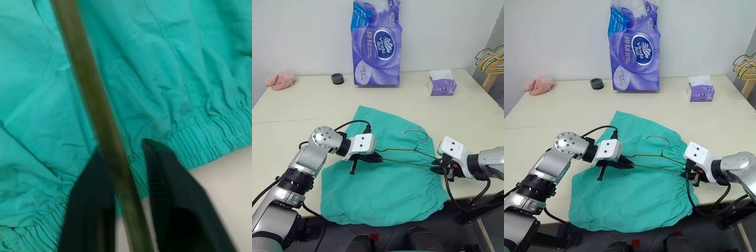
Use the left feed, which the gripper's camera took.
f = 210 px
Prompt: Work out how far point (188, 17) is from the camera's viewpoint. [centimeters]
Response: 11.8 centimeters

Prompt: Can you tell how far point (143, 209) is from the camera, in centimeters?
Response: 10.3 centimeters

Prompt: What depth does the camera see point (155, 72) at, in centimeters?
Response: 11.0 centimeters

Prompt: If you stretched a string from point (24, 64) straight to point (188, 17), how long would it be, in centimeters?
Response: 9.4 centimeters

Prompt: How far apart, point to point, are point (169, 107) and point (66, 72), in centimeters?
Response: 5.7 centimeters

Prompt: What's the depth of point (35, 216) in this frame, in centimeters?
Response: 10.2 centimeters

